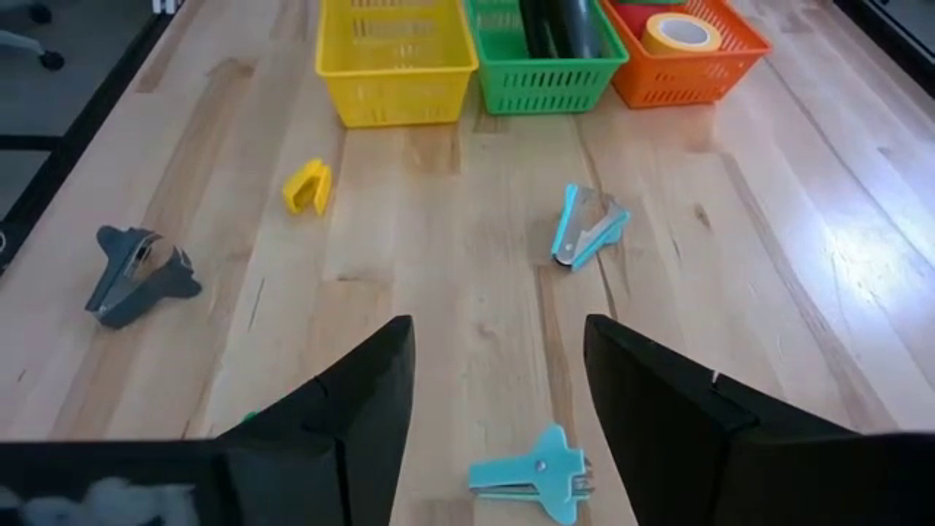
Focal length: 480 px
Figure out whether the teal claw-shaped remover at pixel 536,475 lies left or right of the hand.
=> Right.
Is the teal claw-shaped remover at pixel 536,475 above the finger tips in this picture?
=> Nope.
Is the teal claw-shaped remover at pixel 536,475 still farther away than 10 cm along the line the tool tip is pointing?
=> Nope.
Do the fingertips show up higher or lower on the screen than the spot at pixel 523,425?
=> Higher.
